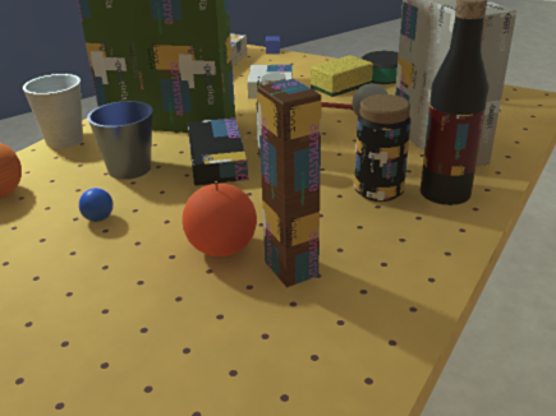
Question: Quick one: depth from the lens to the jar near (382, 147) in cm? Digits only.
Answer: 68.5

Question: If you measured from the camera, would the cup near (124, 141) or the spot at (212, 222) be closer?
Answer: spot at (212, 222)

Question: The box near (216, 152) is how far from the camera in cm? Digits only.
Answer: 78.4

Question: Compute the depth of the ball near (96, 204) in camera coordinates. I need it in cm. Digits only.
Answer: 68.3

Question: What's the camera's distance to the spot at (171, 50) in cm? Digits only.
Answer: 84.4

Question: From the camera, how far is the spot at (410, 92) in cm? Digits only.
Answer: 83.7

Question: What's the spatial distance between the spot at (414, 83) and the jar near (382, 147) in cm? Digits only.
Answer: 18.3

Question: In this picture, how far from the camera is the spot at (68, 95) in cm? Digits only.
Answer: 83.5

